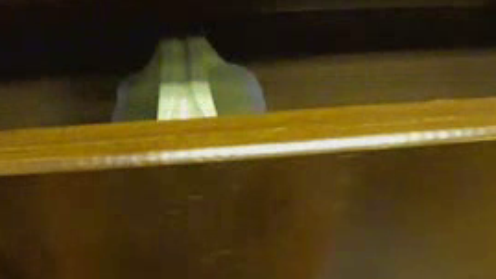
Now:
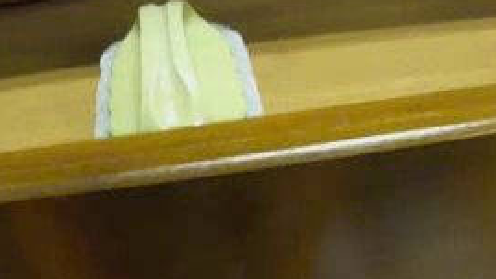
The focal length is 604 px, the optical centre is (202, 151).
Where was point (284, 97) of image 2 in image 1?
hidden
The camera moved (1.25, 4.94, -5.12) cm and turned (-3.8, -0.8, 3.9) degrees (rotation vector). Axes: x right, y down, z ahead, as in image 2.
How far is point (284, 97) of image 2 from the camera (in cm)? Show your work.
Match in image 1: hidden, so can't triangulate
Estimated depth ≈ 29.1 cm
